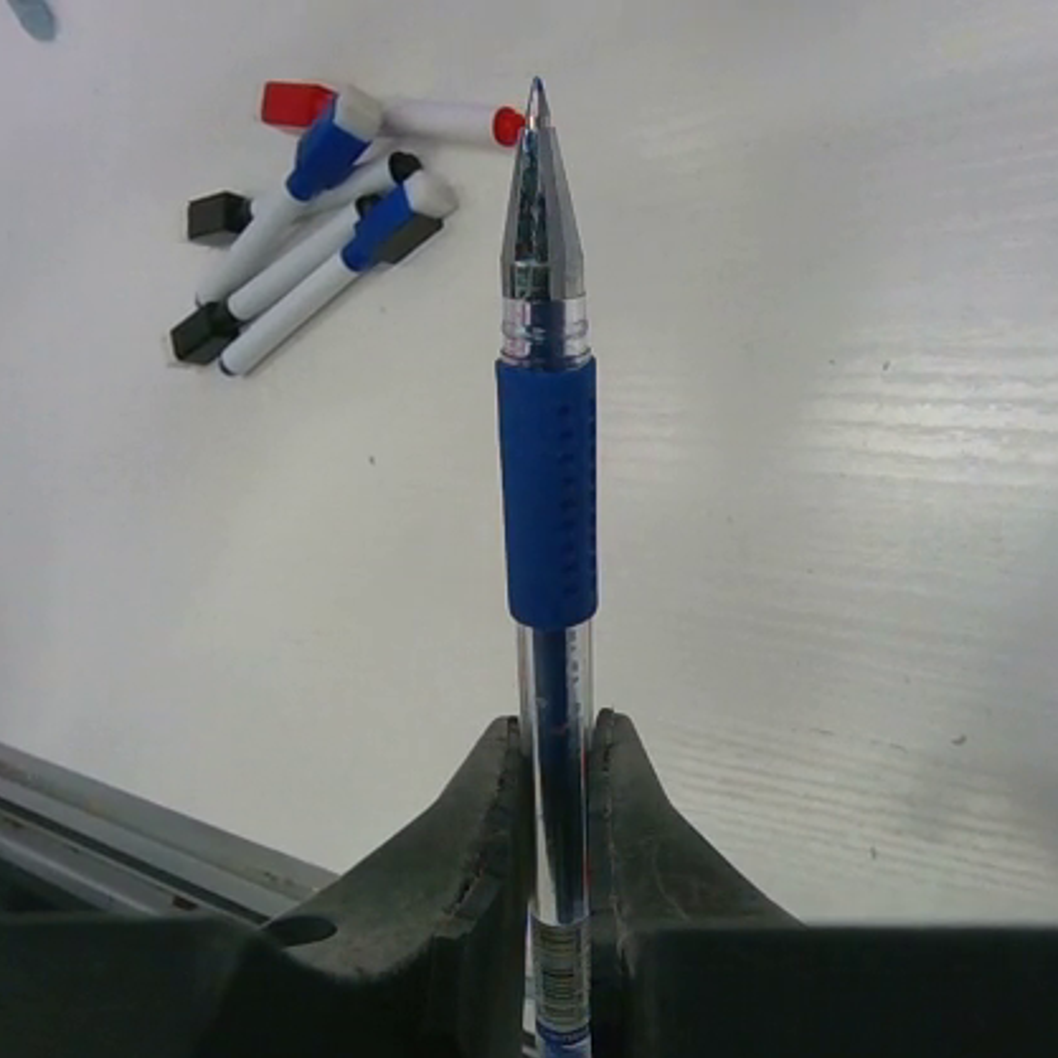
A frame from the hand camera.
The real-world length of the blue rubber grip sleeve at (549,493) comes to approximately 1.1 in.
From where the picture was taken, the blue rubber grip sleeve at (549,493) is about 4.1 in away.
